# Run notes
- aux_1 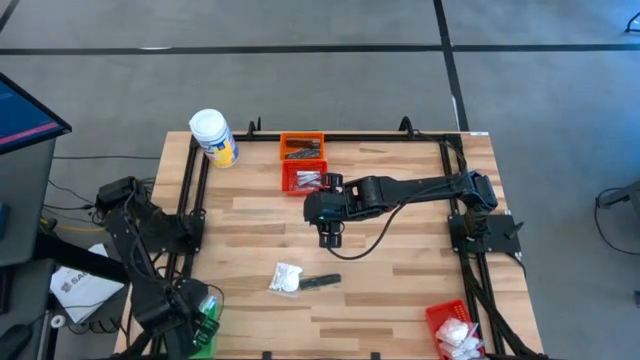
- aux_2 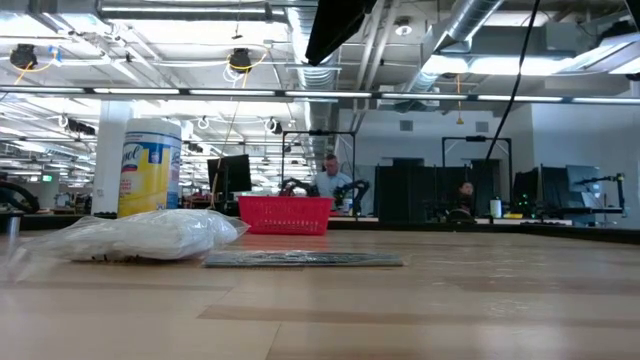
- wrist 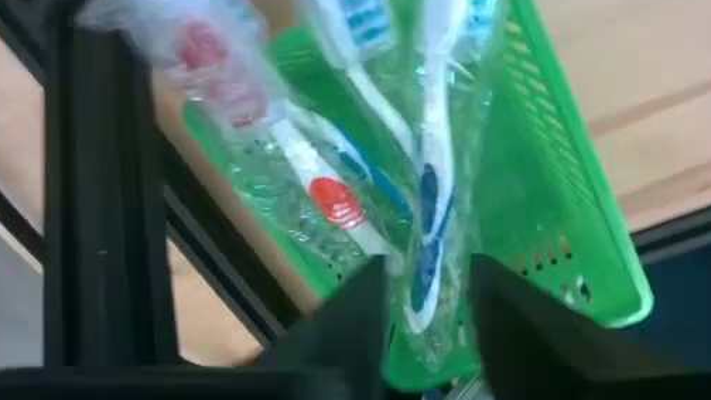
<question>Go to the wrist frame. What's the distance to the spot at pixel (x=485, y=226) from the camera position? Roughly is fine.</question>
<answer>~23 centimeters.</answer>
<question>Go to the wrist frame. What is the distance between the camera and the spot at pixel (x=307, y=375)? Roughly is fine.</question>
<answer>~4 centimeters.</answer>
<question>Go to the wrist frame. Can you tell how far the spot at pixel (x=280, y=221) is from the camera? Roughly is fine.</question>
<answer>~17 centimeters.</answer>
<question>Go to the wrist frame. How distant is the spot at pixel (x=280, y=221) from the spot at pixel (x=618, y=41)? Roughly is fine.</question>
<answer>~15 centimeters.</answer>
